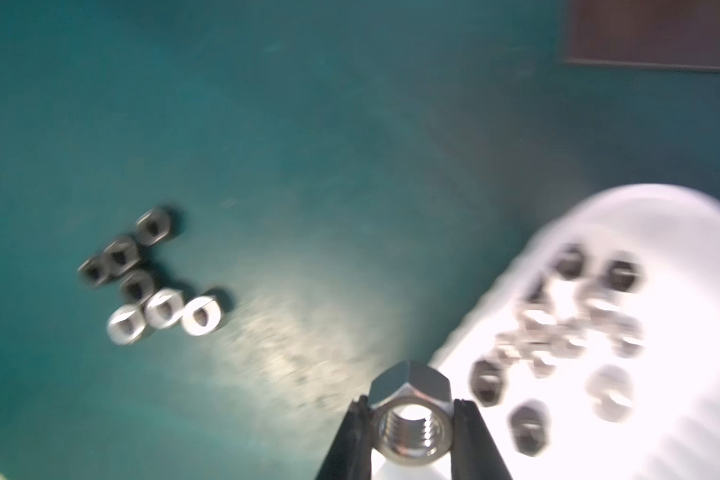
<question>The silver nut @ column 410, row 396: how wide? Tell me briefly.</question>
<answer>About 22 mm, judging by the image.</answer>
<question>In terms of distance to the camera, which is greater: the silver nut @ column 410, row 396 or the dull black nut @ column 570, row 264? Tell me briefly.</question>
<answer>The dull black nut is farther.</answer>
